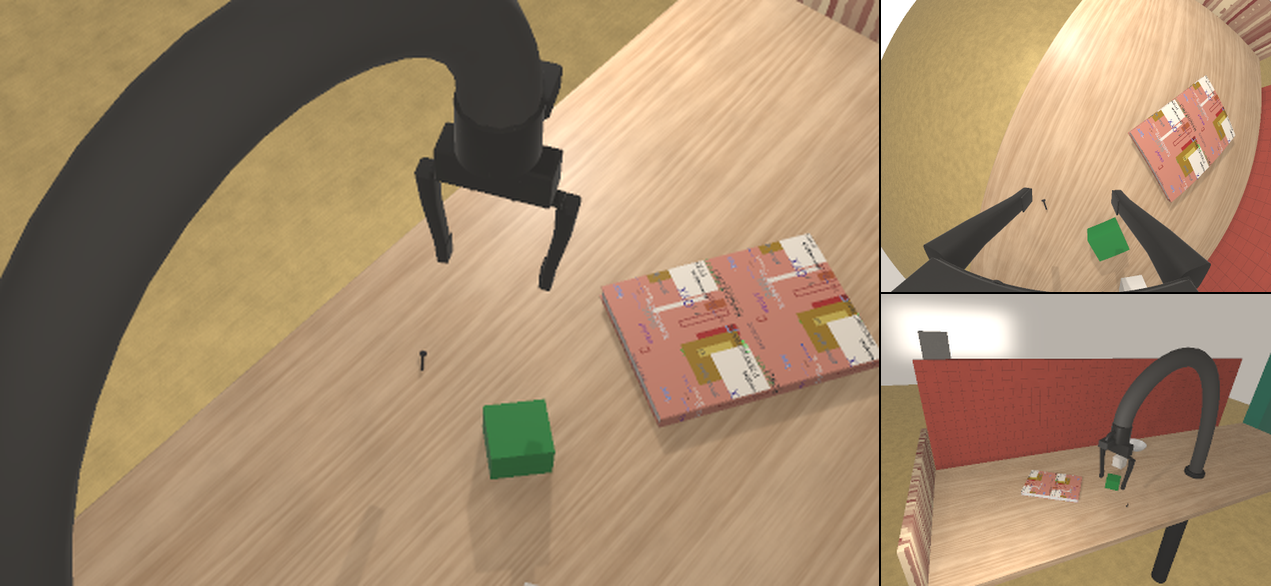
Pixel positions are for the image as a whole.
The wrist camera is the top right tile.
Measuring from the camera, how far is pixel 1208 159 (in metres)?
0.239

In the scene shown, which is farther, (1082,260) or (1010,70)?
(1010,70)

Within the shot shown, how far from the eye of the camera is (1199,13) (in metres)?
0.243

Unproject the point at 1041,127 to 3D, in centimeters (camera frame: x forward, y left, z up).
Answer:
(26.6, 5.7, 3.1)

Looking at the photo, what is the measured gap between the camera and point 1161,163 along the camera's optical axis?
0.243 metres

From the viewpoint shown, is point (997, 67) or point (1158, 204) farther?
point (997, 67)

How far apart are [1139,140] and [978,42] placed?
152.4cm

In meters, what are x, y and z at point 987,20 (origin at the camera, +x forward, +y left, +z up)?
(1.027, 0.832, 1.161)

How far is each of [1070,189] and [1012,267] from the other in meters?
0.244

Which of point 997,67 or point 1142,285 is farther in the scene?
point 997,67

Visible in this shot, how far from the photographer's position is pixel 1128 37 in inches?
10.09

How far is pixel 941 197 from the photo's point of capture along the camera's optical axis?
1.076 m

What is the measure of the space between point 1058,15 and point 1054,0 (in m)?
0.226

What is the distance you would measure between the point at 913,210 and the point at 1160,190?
2336 millimetres

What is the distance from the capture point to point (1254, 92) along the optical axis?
0.790 feet

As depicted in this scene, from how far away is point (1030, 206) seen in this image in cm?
27.0

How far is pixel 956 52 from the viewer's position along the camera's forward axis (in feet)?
3.429
